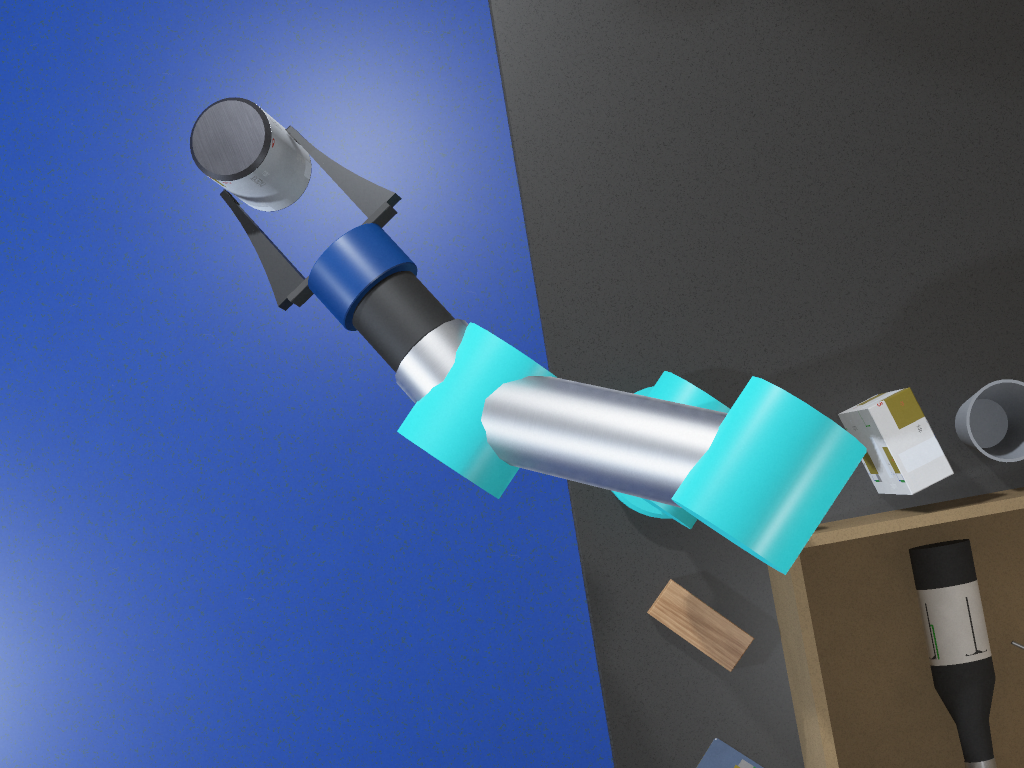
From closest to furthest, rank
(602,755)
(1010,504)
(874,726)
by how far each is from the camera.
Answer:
(1010,504) → (874,726) → (602,755)

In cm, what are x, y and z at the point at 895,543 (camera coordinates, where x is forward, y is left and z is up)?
(206.4, -38.4, -16.0)

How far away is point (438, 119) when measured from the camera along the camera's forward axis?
3020mm

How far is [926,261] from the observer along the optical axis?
81.89 inches

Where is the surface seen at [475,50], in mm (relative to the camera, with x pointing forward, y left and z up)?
(3025, 54, 490)

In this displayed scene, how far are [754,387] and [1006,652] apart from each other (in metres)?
0.689

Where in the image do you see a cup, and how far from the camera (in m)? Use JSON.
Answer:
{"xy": [994, 421], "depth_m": 2.069}

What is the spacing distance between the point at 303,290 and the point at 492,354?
0.195 meters

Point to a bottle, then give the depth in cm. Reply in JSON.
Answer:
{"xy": [957, 642], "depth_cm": 200.0}

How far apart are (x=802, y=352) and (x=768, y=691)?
0.342 metres

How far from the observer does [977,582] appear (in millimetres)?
2022

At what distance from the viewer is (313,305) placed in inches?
118.42

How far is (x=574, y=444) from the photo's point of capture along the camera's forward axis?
5.241 feet

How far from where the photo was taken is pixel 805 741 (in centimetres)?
201.2

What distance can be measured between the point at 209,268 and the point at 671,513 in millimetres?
1319

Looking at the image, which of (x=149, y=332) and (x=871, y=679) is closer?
(x=871, y=679)

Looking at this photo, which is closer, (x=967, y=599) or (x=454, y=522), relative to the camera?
(x=967, y=599)

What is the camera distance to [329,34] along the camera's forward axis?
302.6cm

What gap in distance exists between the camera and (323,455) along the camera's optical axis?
2.998m
